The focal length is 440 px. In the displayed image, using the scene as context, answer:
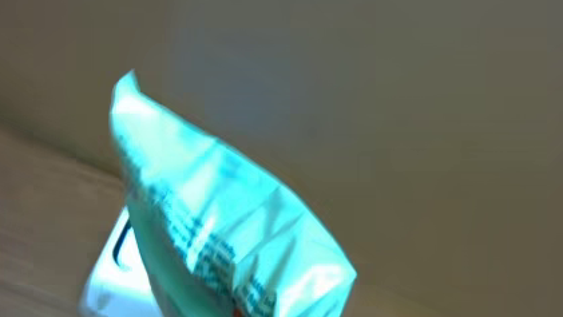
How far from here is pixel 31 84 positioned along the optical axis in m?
0.491

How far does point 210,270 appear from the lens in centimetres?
9.2

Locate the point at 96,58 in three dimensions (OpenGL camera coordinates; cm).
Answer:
(-19.0, 10.3, -45.3)

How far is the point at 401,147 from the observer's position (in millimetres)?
453

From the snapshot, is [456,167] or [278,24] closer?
[278,24]

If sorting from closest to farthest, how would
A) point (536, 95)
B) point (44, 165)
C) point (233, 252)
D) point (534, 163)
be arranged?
point (233, 252) → point (536, 95) → point (534, 163) → point (44, 165)

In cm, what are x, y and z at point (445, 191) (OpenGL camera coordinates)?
(18.3, -3.7, -47.9)

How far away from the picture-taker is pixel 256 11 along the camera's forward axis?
390 mm

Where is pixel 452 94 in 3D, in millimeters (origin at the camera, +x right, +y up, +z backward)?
(158, 59, -402)

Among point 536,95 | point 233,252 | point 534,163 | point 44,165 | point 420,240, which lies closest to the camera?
point 233,252

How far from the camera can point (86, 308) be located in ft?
1.329

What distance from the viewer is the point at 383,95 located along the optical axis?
41.8cm

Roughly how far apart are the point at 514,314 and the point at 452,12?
45.8cm

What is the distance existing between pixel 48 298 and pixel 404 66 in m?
0.392

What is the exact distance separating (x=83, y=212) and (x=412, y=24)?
15.01 inches

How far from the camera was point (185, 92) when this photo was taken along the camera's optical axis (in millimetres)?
461

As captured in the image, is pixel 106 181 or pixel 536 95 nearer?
pixel 536 95

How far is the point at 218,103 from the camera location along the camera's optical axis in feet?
1.515

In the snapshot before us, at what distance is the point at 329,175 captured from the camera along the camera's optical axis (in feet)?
1.630

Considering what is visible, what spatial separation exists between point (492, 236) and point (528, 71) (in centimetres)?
21.8

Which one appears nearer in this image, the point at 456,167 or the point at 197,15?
the point at 197,15

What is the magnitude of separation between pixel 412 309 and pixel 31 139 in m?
0.509

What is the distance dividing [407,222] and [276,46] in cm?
26.6
